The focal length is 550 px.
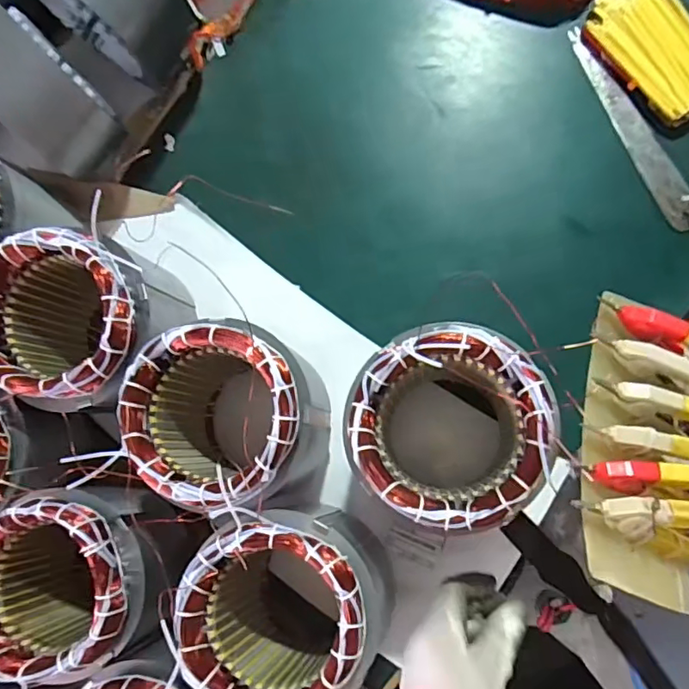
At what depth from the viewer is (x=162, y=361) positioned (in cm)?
44.0

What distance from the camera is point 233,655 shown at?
0.408 meters

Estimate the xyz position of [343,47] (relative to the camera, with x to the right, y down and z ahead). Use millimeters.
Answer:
(-2, -305, 614)

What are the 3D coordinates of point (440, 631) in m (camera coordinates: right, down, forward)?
(0.067, 0.202, 0.362)

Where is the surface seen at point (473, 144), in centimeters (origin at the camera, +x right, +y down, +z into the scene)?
(13.0, -19.9, 58.8)

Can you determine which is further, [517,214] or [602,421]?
[517,214]

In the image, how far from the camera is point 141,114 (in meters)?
0.642

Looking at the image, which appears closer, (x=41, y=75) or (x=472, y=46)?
(x=41, y=75)

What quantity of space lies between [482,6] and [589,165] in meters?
0.208

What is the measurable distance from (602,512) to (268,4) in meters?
0.615

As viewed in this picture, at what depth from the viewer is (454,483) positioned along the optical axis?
1.685 ft

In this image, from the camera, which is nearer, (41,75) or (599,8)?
(41,75)

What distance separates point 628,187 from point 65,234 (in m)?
0.517

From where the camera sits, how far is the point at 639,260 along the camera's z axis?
54.3 centimetres

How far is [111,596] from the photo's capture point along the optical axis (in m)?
0.404

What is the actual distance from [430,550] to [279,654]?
6.64 inches

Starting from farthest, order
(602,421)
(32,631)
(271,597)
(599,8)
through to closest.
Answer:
(599,8), (271,597), (32,631), (602,421)

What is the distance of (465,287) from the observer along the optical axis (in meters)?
0.567

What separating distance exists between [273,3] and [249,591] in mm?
615

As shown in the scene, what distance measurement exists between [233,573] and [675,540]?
36.9 cm

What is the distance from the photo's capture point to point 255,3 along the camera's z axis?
641 mm

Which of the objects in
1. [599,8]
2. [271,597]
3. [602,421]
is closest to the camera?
[602,421]

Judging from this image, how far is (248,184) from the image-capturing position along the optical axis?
596mm
